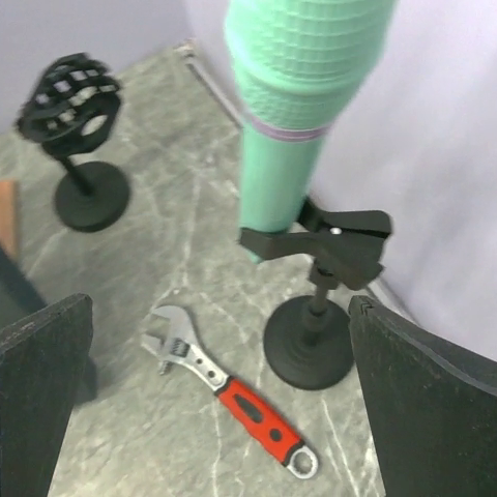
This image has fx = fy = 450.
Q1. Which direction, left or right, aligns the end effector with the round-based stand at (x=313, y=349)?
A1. Right, no doubt.

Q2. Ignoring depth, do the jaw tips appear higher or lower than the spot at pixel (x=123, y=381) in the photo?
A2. In the photo, the jaw tips appear higher than the spot at pixel (x=123, y=381).

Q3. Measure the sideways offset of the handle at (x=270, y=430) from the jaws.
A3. Maybe 1.7 inches to the right.

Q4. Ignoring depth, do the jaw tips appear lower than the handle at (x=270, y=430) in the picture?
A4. No.

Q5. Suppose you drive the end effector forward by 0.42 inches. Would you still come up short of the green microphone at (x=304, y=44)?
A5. yes

